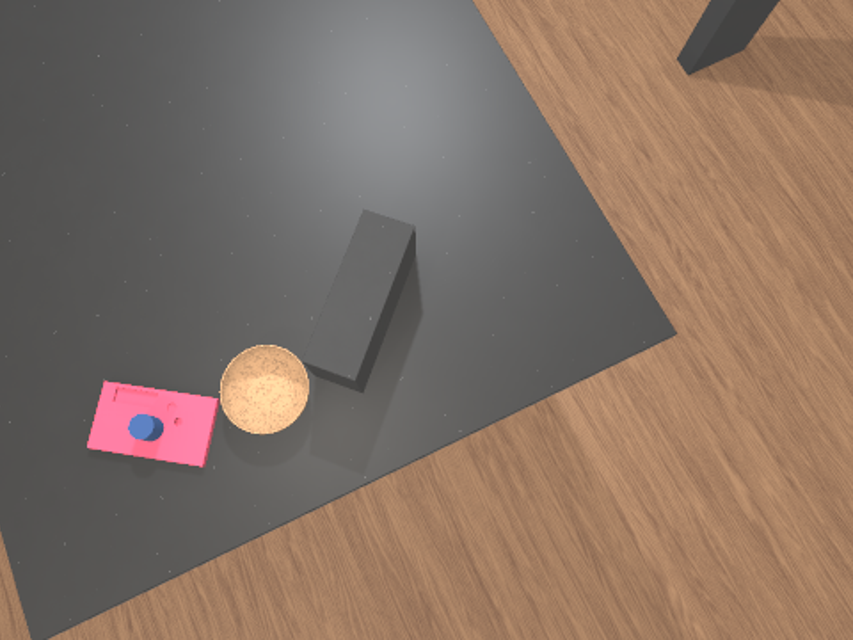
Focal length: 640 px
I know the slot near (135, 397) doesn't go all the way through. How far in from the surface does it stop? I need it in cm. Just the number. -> 0.7
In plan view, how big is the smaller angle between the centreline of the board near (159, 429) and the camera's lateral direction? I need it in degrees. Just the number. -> 8
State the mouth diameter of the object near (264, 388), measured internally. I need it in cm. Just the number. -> 13.9
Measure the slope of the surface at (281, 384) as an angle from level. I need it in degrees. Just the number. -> 1
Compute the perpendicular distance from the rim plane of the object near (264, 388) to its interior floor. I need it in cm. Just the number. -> 4.3
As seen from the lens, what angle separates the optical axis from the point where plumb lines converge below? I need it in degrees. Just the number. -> 15
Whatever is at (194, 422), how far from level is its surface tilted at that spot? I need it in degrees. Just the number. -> 0
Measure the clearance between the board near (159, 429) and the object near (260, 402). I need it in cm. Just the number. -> 2.3
